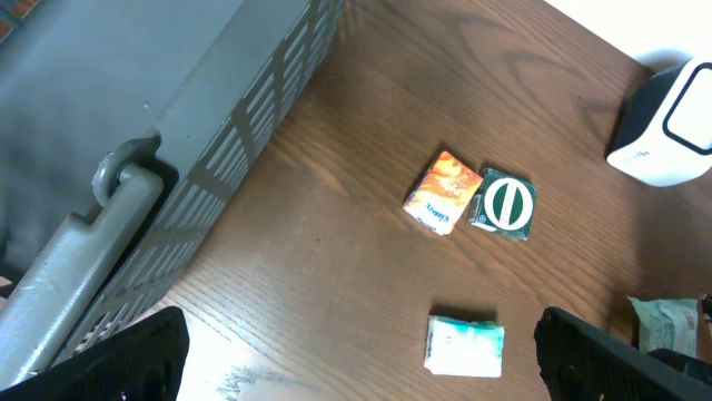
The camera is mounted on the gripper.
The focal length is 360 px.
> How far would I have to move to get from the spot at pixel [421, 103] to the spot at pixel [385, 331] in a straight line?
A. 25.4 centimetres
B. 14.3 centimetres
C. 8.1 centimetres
A.
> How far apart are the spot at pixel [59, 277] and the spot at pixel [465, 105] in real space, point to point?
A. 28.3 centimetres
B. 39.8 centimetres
B.
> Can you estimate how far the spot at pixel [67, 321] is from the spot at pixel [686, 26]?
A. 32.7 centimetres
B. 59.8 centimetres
B.
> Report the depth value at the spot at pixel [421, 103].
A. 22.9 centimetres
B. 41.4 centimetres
B.
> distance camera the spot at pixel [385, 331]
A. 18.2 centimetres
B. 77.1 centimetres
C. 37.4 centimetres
C.
